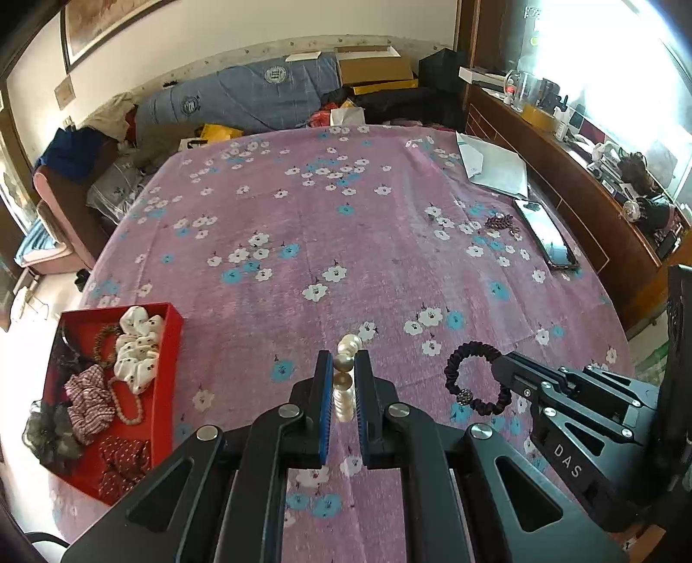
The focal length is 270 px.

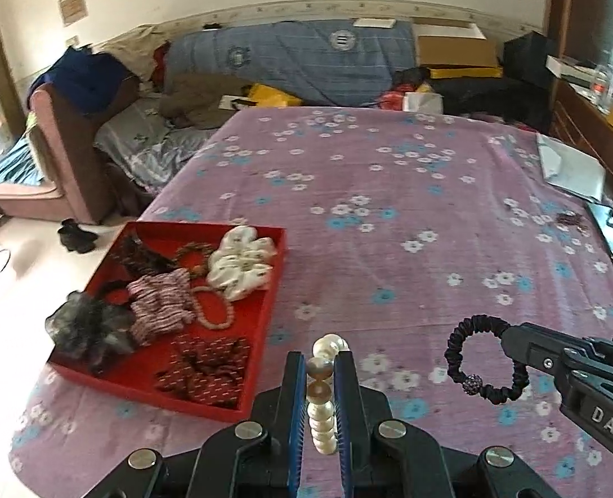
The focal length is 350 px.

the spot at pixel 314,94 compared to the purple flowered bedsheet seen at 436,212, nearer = purple flowered bedsheet seen at 436,212
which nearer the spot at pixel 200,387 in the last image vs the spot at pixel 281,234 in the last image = spot at pixel 200,387 in the last image
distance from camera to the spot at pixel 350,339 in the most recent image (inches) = 13.4
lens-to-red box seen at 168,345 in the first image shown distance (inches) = 9.0
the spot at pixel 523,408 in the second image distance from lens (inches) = 10.3
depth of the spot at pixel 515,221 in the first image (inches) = 14.5
